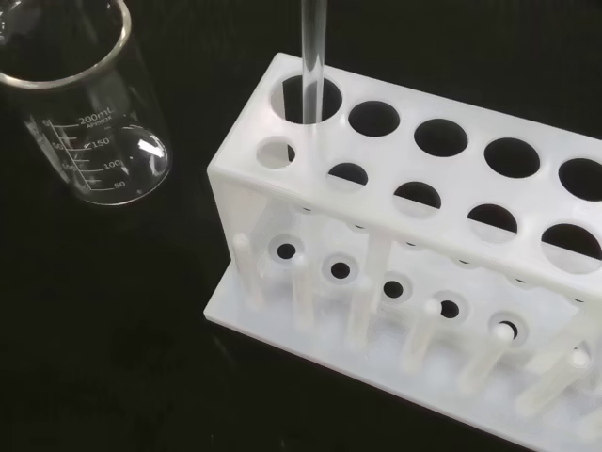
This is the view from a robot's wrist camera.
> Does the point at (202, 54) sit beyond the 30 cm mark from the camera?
Yes
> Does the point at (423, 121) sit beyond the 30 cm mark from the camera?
No
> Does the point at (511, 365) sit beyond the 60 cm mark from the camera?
No
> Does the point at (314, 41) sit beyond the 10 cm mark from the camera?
Yes
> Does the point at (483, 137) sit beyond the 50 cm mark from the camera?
No
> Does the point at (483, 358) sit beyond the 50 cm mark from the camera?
No
